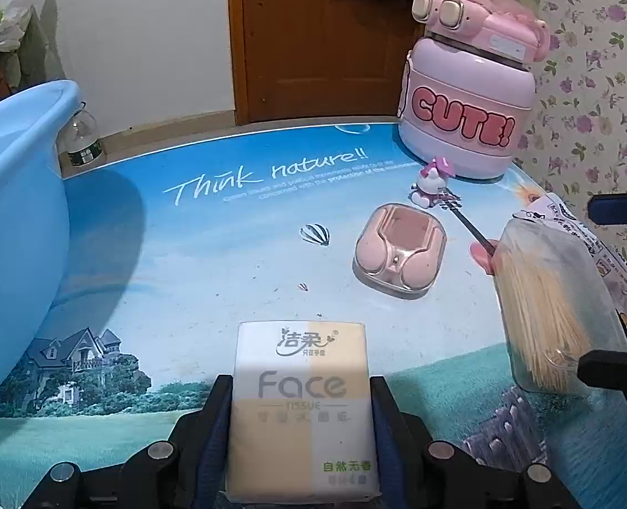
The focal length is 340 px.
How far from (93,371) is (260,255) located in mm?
101

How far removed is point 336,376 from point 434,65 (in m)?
0.215

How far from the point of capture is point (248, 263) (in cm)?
17.2

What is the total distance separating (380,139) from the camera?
288mm

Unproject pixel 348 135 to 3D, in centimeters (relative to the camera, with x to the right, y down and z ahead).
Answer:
(3.1, -10.5, 28.9)

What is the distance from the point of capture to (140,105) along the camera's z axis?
4.239 feet

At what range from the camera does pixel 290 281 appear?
0.540 feet

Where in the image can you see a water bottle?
(82, 140)

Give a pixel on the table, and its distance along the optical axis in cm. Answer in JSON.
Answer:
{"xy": [213, 232], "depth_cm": 18.9}

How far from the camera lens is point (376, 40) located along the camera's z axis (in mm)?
1359

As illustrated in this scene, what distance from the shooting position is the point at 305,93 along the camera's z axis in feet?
4.887

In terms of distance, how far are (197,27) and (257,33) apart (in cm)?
25.5

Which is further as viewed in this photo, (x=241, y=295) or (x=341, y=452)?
(x=241, y=295)

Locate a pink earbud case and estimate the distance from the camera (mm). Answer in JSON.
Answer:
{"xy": [400, 251], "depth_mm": 148}

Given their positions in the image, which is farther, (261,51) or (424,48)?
(261,51)

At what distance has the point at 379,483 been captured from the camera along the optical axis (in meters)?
0.083

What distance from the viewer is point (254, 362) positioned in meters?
0.107

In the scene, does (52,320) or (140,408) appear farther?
(52,320)

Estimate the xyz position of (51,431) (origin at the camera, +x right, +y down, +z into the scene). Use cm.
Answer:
(-11.1, 7.1, 9.8)
